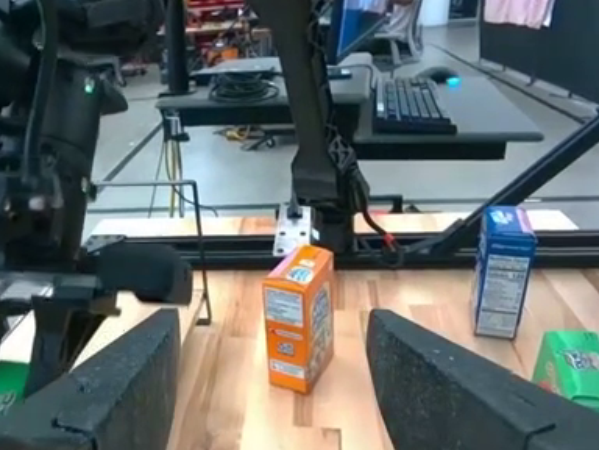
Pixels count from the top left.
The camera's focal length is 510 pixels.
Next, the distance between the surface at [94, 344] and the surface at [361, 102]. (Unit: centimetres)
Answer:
77.6 cm
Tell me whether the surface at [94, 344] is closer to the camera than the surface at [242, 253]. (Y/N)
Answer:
Y
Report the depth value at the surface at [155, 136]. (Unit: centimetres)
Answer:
433.6 cm
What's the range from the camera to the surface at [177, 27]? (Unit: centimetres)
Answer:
107.4 cm
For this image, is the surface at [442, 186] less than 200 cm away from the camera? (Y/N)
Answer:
N
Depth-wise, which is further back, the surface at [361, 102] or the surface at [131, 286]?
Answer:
the surface at [361, 102]
